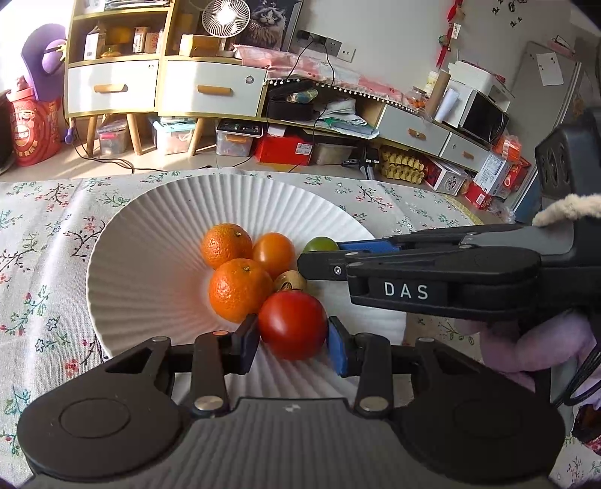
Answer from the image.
In this picture, how far from the camera is the surface at <444, 67>, in centimetres? Roughly is fine. 116
Between the surface at <430, 359> and the surface at <196, 283>, what's closest to the camera? surface at <430, 359>
Is the surface at <76, 281> in front of the surface at <382, 436>, as seen from the camera? (yes/no) no
Which one is farther, camera-wise: the surface at <209, 111> or the surface at <227, 161>? surface at <227, 161>
What is the Euclidean distance between the surface at <227, 161> and the surface at <209, 111>, in centimetres? Roughly is fine. 22
